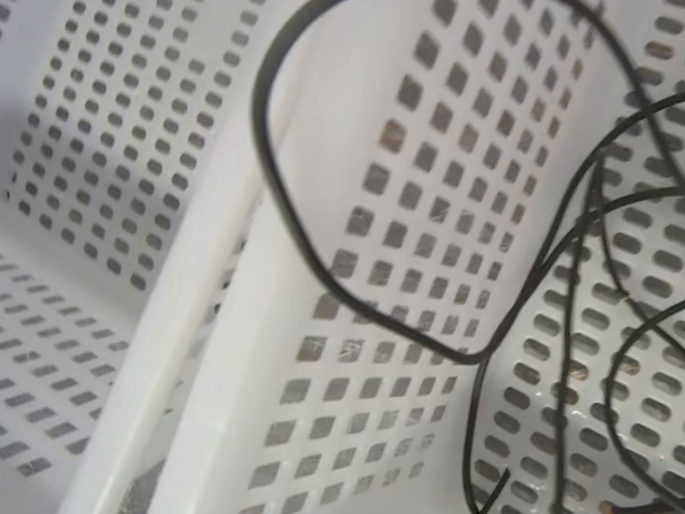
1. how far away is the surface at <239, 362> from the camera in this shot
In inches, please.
5
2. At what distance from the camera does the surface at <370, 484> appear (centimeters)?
17
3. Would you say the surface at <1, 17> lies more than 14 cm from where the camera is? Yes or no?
Yes
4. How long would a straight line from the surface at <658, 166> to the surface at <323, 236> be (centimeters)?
13
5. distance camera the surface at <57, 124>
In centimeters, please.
32
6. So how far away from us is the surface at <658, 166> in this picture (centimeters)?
17
